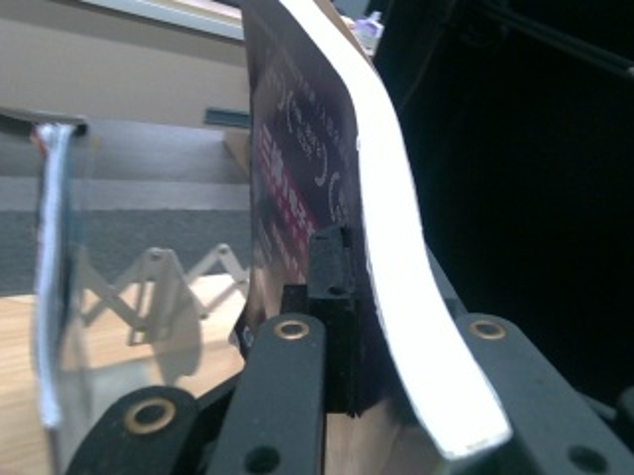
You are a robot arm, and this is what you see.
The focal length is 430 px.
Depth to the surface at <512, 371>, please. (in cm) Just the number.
6.4

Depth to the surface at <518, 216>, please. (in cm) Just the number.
136.1

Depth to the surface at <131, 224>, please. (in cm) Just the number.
153.3

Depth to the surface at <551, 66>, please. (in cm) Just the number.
128.5

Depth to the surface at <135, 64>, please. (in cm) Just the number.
136.6

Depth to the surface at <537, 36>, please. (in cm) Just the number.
127.9

